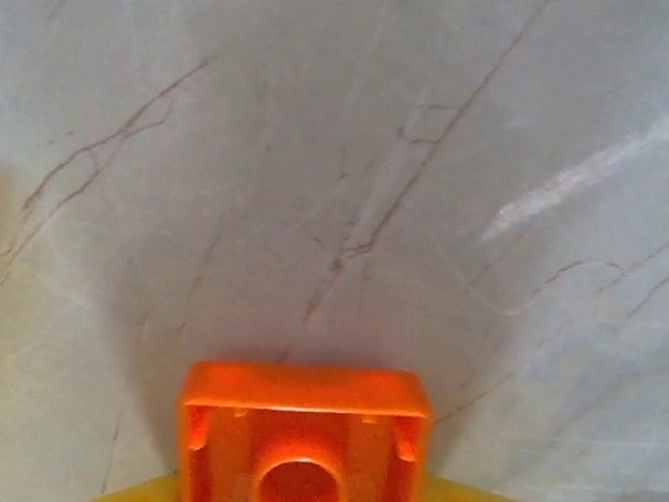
- the spot at pixel 512,365 depth (from camera): 3.3 inches.
- point-to-point distance the spot at pixel 527,89–the spot at pixel 345,96: 0.9 inches.
- the spot at pixel 610,278 depth from viewpoint: 3.2 inches.
- the spot at pixel 559,213 depth: 3.1 inches.
- 3D dist the spot at pixel 415,456 to the spot at pixel 610,278: 1.4 inches.
- the spot at pixel 300,240 depth estimate: 3.1 inches.
- the spot at pixel 345,96 observed depth: 2.9 inches.
